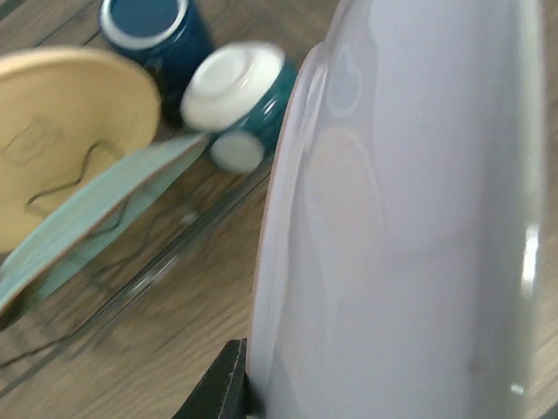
closer one? point (147, 282) / point (62, 128) Point (62, 128).
Point (57, 14) is how far from the camera, in cm? ~45.5 cm.
how far point (541, 318) from point (101, 414)
Give it in cm. ~40.8 cm.
Which is closest to the camera between point (50, 72) and point (541, 318)? Point (50, 72).
